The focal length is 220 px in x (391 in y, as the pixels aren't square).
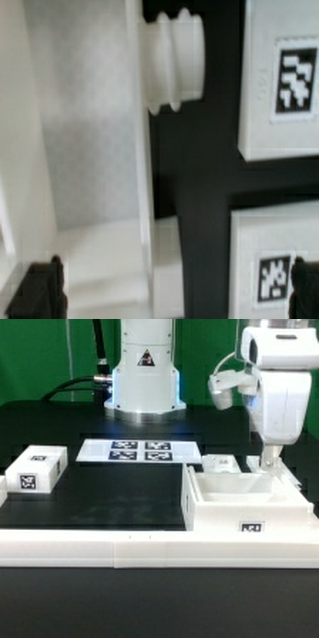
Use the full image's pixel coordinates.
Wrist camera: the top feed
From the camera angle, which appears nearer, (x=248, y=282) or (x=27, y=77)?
(x=27, y=77)

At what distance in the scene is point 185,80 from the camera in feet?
0.30

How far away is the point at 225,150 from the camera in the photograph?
13.9cm

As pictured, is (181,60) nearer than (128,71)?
Yes

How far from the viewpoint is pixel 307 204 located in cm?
14.4

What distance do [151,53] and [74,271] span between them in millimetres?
83

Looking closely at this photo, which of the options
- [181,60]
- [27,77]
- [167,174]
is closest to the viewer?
[181,60]

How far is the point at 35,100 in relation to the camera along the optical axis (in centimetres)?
12.3

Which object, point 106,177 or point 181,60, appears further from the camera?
point 106,177

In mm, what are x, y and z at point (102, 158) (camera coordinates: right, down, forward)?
(-36, 1, 135)

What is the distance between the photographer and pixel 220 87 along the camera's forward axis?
5.16 inches

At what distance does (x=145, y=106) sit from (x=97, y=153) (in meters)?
0.05

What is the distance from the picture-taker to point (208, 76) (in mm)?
130

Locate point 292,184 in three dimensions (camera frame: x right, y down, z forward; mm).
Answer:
(84, 10, 144)

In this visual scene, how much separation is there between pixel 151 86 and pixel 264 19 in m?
0.07

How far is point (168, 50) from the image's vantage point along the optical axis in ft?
0.28

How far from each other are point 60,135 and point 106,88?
0.03 m

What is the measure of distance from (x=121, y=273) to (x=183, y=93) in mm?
64

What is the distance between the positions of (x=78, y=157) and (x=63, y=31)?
0.04m

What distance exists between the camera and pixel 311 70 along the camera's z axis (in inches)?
4.66

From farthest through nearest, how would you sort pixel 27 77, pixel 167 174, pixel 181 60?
1. pixel 167 174
2. pixel 27 77
3. pixel 181 60

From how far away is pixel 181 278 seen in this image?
0.12 m

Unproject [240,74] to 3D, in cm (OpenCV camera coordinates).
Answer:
(4.5, -2.7, 13.0)
